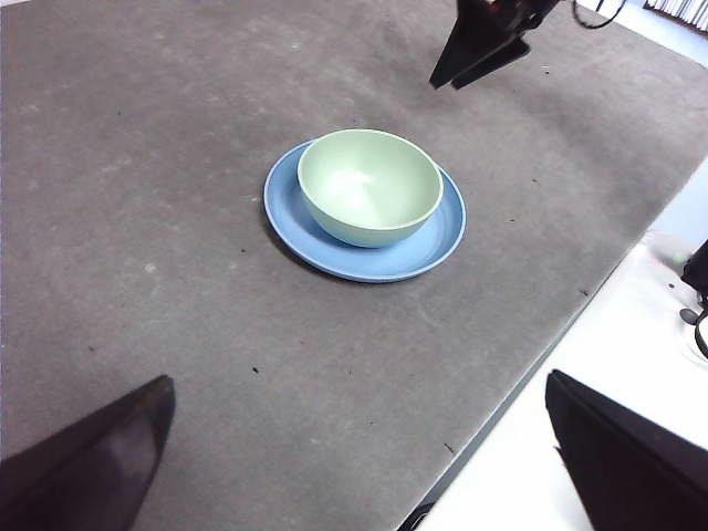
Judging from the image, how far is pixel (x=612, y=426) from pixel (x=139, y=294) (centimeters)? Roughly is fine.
approximately 40cm
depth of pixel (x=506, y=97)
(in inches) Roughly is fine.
approximately 28in
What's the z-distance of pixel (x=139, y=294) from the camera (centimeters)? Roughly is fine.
approximately 42cm
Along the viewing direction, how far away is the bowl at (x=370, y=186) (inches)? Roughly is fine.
approximately 21in
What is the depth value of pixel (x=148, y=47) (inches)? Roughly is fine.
approximately 26in
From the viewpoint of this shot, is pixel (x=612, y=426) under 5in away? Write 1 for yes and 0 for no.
1
